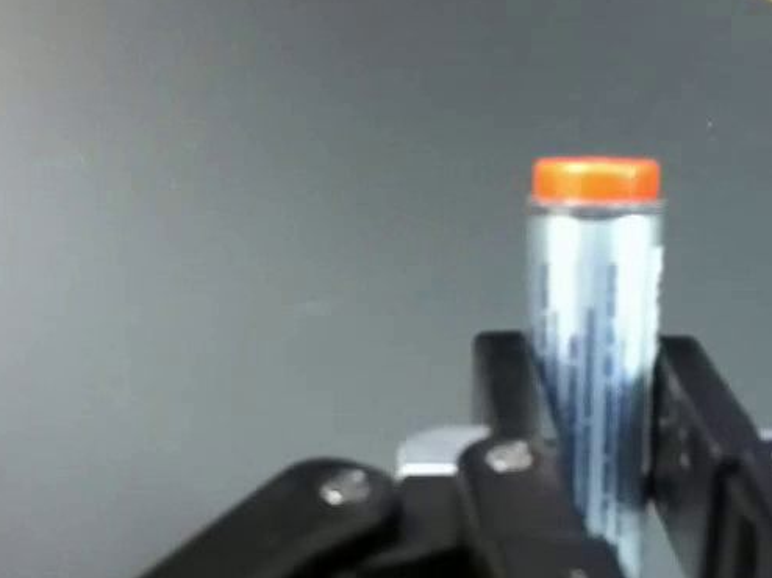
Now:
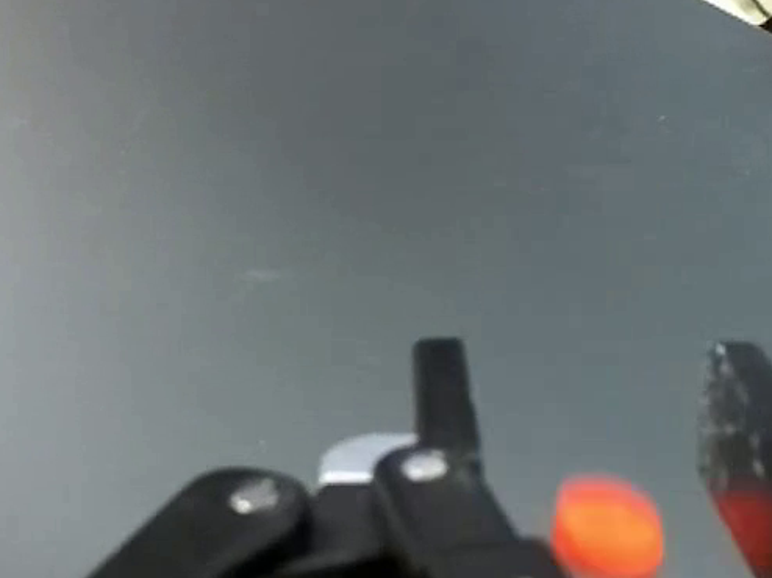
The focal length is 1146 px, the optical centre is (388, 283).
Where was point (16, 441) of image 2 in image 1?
[80, 476]
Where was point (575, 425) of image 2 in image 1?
hidden
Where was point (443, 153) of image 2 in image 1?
[487, 171]
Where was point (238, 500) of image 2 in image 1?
on the gripper
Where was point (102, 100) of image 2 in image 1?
[152, 127]
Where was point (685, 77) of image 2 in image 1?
[733, 79]
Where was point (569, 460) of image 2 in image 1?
hidden
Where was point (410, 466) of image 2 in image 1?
on the gripper
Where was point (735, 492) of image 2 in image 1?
on the gripper
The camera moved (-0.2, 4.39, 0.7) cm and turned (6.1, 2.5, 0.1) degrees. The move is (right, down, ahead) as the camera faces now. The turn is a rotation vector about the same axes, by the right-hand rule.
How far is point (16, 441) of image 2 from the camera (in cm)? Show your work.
In image 1: (80, 476)
Lens distortion: small
Corrected for the turn = (80, 476) rotated by (-6.1, -2.5, -0.1) degrees = (18, 608)
Shift in y = 608 − 441 = 167 px
Pixels from centre = 608 − 283 = 325 px
Depth = (focal length × move down − pixels from centre × move ahead) / shift = (1146 × 4.39 − 325 × 0.7) / 167 = (5030.94 − 227.5) / 167 = 4803.44 / 167 = 28.8 cm
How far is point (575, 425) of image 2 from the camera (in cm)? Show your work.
In image 1: hidden, so can't triangulate
Depth by eye ≈ 32.6 cm
